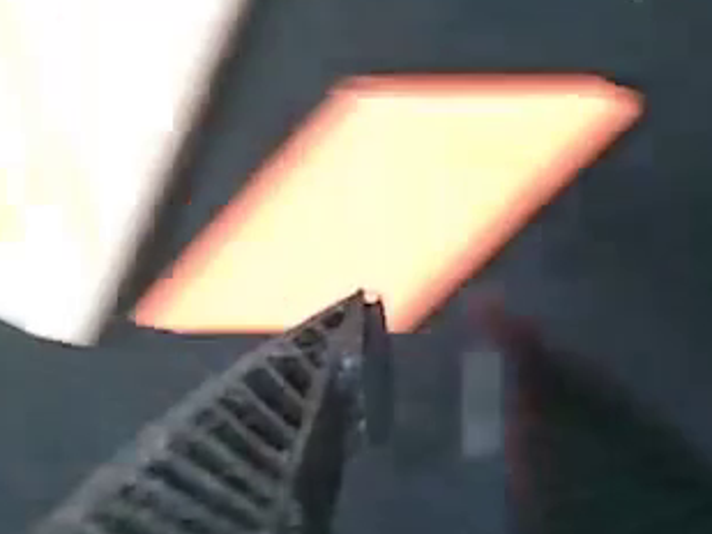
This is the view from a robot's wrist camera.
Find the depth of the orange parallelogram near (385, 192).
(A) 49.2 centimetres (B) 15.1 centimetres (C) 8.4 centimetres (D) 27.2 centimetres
(B) 15.1 centimetres
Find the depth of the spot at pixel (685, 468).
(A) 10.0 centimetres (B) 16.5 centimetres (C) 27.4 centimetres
(A) 10.0 centimetres
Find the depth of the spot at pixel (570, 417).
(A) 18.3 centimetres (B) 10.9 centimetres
(B) 10.9 centimetres
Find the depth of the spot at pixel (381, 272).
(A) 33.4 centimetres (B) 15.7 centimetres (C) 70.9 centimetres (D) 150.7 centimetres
(B) 15.7 centimetres
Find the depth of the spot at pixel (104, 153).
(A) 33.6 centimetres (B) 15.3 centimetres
(B) 15.3 centimetres
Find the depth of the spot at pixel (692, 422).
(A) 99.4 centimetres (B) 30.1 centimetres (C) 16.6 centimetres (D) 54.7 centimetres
(C) 16.6 centimetres
